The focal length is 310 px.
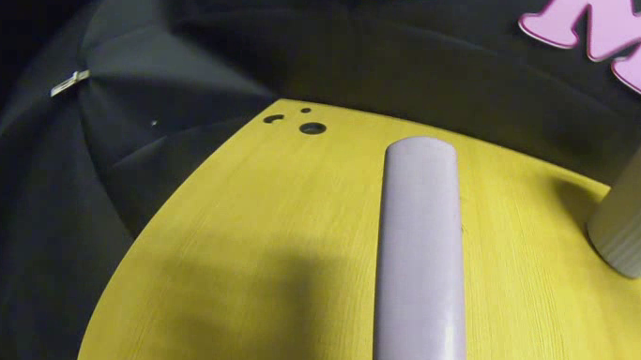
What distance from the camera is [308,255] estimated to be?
0.362m

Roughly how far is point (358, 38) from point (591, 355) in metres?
0.757

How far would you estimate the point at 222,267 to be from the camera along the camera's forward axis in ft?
1.126

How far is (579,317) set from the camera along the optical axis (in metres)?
0.260

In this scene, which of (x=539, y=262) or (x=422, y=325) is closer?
(x=422, y=325)

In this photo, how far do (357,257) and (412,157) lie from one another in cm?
25.0

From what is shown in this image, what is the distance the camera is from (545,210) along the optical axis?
45.9 cm

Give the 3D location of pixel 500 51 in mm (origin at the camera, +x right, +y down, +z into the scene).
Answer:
(317, -316, 474)

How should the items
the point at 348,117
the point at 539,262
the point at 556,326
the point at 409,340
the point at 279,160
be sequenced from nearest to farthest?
the point at 409,340 < the point at 556,326 < the point at 539,262 < the point at 279,160 < the point at 348,117

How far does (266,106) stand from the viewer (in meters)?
0.786

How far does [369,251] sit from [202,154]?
0.511 meters

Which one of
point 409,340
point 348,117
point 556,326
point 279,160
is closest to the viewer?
point 409,340

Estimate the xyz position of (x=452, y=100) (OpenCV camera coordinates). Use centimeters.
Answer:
(27.2, -21.1, 60.0)

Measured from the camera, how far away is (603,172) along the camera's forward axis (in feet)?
1.717

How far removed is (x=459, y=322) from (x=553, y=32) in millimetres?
619

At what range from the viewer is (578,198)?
1.677 ft

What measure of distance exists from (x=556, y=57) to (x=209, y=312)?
2.419ft

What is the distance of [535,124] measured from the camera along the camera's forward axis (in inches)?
21.40

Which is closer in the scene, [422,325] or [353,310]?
[422,325]

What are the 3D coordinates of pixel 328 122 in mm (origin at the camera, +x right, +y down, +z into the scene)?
(13, -146, 667)

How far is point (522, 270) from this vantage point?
33.9 cm

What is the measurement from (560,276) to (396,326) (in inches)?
16.61

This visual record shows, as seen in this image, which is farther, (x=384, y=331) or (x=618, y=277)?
(x=618, y=277)
